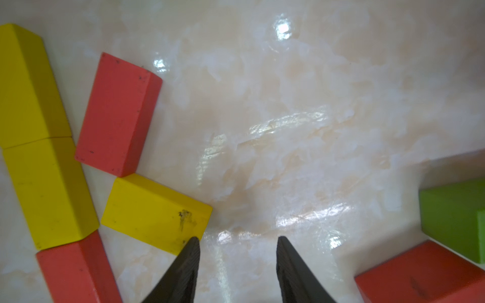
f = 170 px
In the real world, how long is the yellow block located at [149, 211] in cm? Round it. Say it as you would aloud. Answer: Six centimetres.
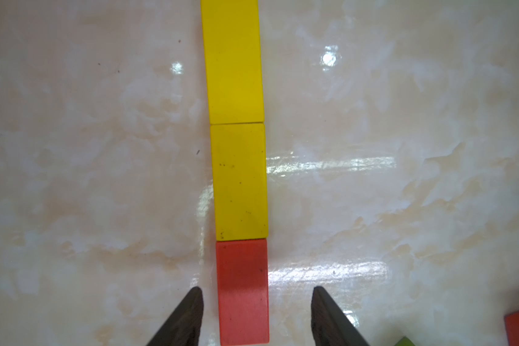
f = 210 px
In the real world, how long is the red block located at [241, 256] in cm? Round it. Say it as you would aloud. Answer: Six centimetres.
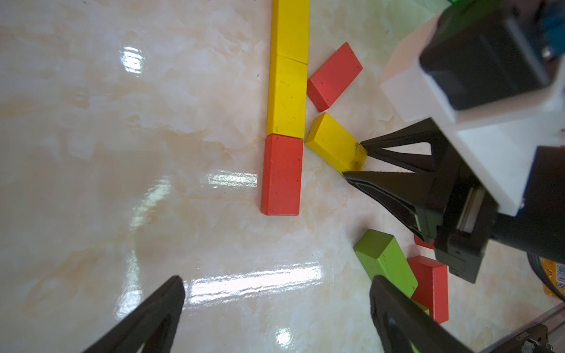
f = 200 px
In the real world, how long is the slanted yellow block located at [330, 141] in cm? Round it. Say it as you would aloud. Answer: Six centimetres.
